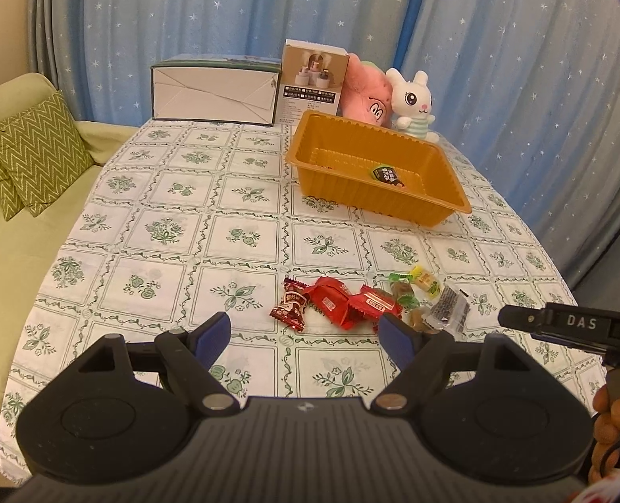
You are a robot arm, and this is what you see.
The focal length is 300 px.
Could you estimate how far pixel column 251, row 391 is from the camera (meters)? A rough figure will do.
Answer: It's 0.22 meters away.
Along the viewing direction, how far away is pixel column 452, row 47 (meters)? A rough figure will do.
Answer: It's 0.60 meters away.
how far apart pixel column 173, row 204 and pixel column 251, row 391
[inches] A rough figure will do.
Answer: About 10 inches, straight-line.
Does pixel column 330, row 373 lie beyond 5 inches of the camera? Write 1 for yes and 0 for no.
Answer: 1
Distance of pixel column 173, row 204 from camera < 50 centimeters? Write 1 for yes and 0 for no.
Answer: 1
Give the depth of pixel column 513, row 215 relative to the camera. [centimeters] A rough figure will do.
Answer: It's about 52 centimeters away.
